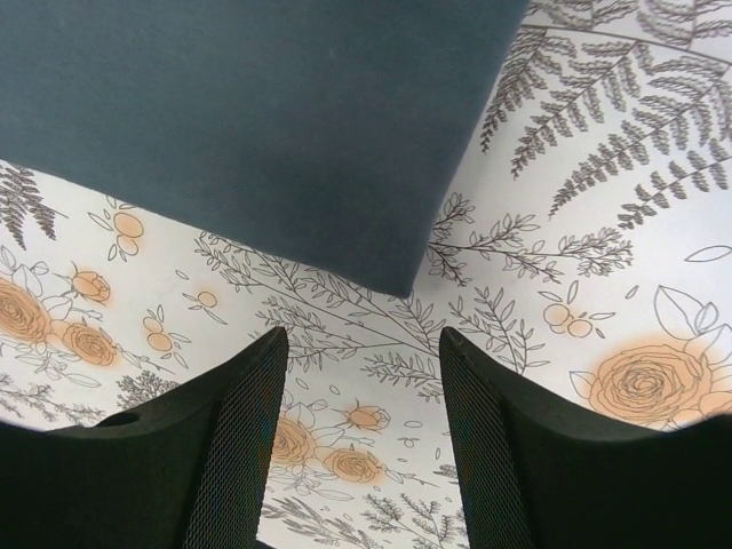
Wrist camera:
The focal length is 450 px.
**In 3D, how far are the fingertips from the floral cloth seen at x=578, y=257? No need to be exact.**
3 inches, roughly.

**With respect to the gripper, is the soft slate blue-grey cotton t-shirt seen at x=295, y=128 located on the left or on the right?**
Hmm, left.

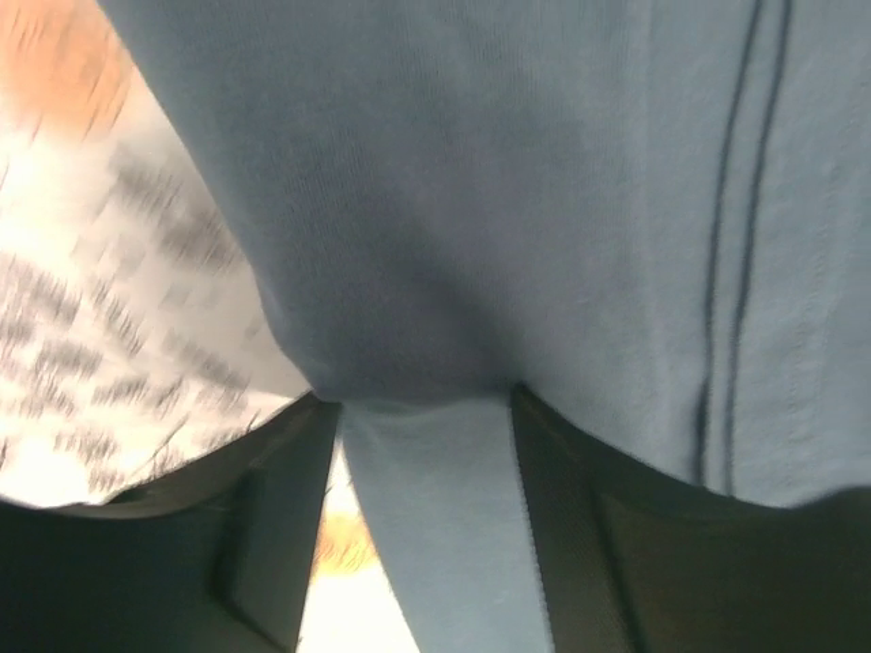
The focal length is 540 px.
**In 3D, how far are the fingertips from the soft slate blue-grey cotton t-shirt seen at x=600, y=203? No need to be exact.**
3 inches, roughly.

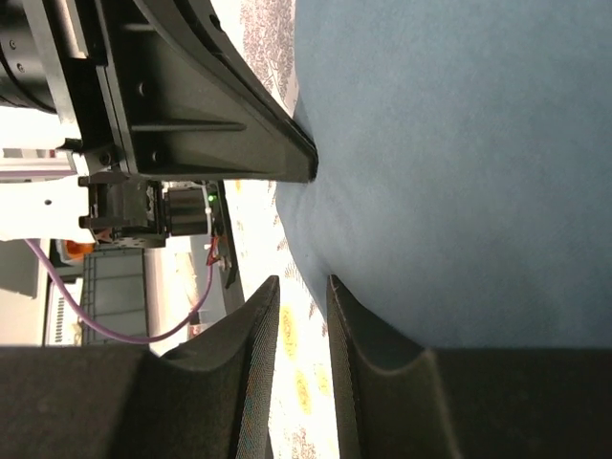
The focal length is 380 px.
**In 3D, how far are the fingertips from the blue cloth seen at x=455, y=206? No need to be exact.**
3 inches, roughly.

